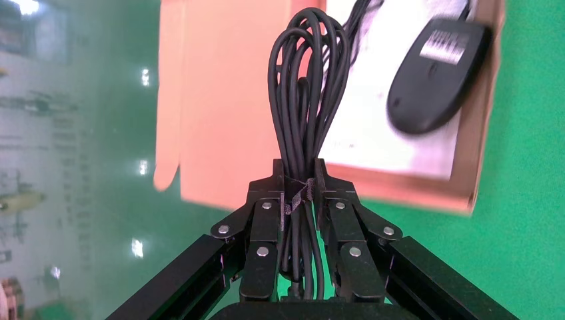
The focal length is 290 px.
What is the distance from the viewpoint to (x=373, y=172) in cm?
30.1

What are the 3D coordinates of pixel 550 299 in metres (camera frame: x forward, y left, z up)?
(0.224, -0.208, -0.105)

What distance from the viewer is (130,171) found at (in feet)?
2.04

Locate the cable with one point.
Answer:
(308,87)

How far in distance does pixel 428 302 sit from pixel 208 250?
0.235 ft

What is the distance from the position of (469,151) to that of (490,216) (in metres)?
0.06

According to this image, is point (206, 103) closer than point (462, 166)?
No

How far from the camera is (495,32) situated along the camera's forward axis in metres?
0.23

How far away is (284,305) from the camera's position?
0.234ft

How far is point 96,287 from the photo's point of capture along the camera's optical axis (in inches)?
30.39

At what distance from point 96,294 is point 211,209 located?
1.878 ft

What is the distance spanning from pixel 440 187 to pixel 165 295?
25.7 cm

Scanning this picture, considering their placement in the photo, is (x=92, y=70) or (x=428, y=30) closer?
(x=428, y=30)

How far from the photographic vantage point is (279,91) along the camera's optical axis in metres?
0.15

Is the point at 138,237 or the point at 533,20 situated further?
the point at 138,237

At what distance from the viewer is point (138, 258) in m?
0.62

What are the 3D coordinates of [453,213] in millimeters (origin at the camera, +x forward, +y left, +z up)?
(260, -154, -45)

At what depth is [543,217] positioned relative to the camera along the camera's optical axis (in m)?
0.22
